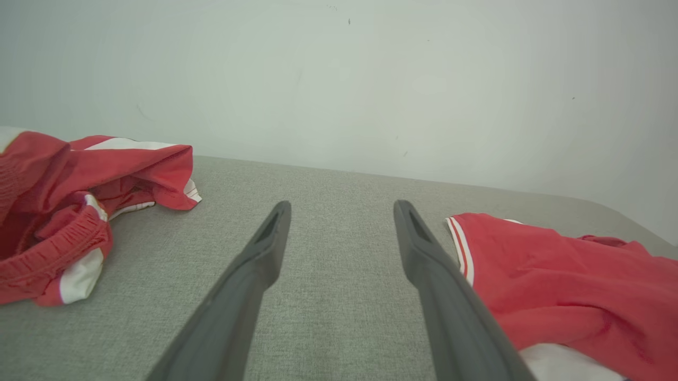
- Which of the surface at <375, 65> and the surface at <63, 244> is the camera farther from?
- The surface at <375, 65>
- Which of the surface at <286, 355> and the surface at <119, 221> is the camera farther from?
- The surface at <119, 221>
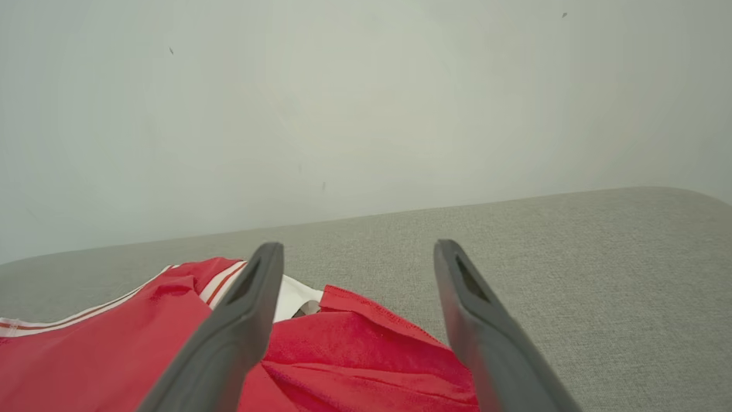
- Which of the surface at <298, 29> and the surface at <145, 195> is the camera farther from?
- The surface at <145, 195>
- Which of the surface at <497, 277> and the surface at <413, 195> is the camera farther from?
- The surface at <413, 195>
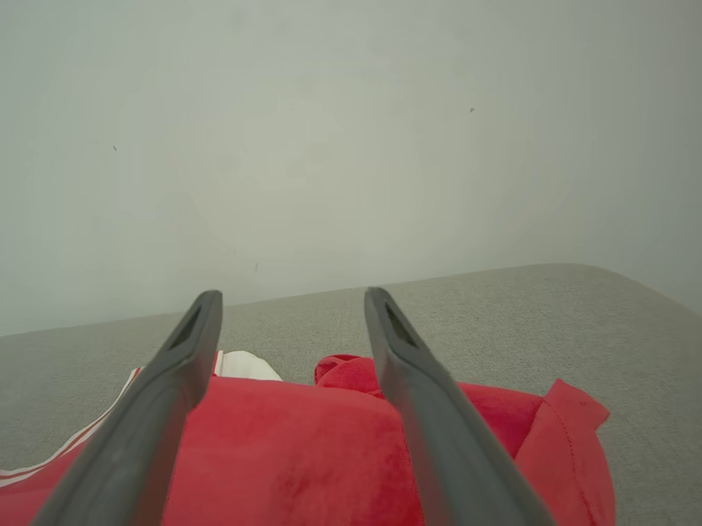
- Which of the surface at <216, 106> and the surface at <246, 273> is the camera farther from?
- The surface at <246, 273>
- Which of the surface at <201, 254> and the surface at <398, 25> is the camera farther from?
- The surface at <201, 254>
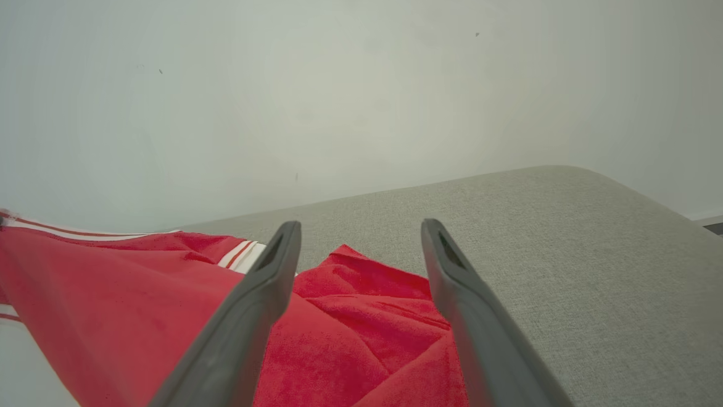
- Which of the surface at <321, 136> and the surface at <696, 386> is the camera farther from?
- The surface at <321, 136>
